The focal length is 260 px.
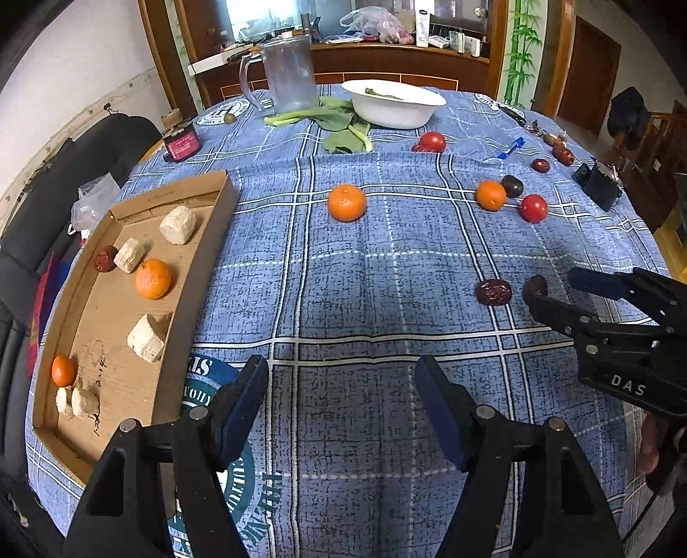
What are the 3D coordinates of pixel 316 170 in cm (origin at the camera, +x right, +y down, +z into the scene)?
(-2.8, -13.0, 26.7)

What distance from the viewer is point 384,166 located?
26.6cm

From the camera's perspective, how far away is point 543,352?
0.146 metres

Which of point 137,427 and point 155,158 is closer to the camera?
point 137,427

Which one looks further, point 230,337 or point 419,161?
point 419,161

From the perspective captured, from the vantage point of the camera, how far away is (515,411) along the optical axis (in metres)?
0.129

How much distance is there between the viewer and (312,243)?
0.211 m

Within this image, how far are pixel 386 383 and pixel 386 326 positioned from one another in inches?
1.49

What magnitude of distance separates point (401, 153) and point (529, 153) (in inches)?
9.34

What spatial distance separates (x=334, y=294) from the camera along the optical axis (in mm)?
184

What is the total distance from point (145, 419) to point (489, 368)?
245mm

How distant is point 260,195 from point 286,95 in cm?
22.7

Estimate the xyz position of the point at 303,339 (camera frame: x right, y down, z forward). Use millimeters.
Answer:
(-25, 33, 167)

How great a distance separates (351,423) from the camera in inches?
5.39

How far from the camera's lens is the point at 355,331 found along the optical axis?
168 mm

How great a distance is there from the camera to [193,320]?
16.9 centimetres

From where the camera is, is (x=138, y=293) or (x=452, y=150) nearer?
(x=138, y=293)

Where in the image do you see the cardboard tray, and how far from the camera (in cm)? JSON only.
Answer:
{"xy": [194, 265], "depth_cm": 17.0}
